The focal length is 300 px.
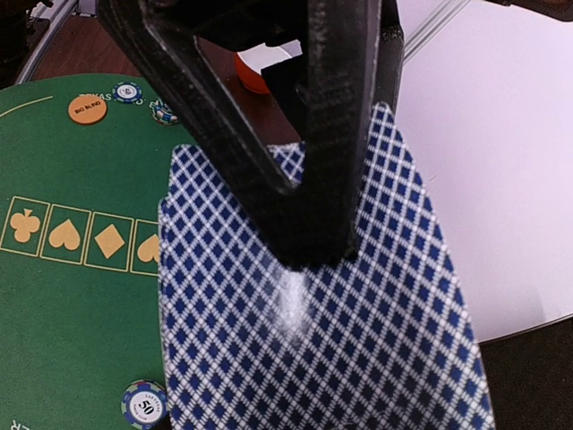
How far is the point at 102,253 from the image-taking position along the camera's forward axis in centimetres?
24.4

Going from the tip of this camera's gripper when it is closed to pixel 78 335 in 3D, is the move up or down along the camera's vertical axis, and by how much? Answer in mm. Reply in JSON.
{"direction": "down", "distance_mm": 50}

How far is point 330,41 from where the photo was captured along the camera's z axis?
4.6 cm

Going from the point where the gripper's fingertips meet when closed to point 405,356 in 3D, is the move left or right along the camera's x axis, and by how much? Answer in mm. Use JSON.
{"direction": "right", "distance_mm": 18}

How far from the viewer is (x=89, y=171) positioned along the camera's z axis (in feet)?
0.882

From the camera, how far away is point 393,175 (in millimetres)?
65

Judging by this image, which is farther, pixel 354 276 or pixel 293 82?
pixel 293 82

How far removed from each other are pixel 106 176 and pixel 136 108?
0.108 meters

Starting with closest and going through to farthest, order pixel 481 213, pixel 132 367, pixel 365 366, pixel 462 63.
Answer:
pixel 365 366 < pixel 132 367 < pixel 481 213 < pixel 462 63

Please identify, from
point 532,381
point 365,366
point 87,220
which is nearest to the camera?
point 365,366

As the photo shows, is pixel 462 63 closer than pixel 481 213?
No

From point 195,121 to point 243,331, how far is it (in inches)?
1.71

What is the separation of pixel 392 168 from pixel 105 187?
11.71 inches

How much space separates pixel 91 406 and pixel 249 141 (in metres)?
0.261

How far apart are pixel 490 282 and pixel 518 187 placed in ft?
0.594

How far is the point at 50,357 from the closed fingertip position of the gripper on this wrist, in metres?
0.227

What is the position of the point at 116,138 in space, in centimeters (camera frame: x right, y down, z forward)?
(-19.9, -8.5, 30.3)

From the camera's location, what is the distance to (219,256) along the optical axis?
0.063m

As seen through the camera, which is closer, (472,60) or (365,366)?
(365,366)

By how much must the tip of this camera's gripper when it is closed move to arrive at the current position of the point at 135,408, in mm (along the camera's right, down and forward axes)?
(-122, 96, 88)

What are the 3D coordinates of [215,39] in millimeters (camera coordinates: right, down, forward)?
(-27, -62, 95)

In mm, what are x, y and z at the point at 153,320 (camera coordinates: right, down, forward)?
(-124, 97, 244)

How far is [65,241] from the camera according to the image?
8.98 inches

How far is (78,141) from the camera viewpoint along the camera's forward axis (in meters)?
0.273

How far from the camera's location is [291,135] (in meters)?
0.468

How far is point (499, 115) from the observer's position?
471 mm

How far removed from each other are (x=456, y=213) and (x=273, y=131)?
15.32 inches
